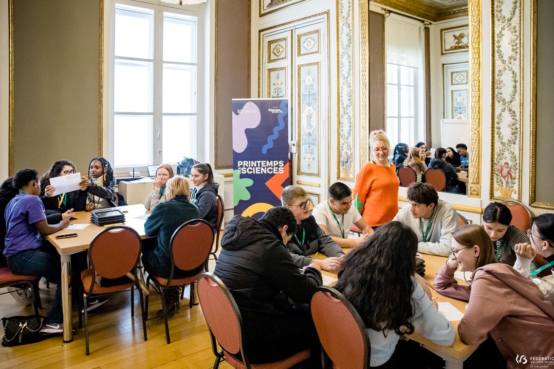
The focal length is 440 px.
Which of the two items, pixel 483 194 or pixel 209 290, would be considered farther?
pixel 483 194

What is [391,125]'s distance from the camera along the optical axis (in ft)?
17.0

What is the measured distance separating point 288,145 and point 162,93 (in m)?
2.06

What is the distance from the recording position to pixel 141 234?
349 cm

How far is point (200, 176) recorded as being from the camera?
4246 mm

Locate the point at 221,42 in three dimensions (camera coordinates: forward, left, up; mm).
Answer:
(6751, 848, 2188)

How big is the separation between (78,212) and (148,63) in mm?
2832

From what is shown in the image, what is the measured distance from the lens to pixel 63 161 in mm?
4386

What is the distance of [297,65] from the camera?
249 inches

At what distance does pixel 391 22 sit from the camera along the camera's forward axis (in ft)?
16.8

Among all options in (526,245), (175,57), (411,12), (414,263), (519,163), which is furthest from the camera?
(175,57)

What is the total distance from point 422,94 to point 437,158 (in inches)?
28.7

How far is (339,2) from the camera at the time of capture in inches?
221

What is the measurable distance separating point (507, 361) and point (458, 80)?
3.20 metres

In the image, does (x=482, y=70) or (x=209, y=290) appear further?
(x=482, y=70)

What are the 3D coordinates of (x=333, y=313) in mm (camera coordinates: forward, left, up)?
(1837, -237, -540)

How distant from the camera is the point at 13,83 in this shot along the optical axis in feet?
16.8

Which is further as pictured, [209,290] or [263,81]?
[263,81]

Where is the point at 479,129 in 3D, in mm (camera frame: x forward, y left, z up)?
(4264, -1960, 538)

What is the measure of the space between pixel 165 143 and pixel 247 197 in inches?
62.5

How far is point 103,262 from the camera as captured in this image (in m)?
3.03

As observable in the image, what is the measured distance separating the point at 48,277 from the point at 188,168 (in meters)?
3.02

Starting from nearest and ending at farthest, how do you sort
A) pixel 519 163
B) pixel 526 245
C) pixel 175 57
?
pixel 526 245
pixel 519 163
pixel 175 57
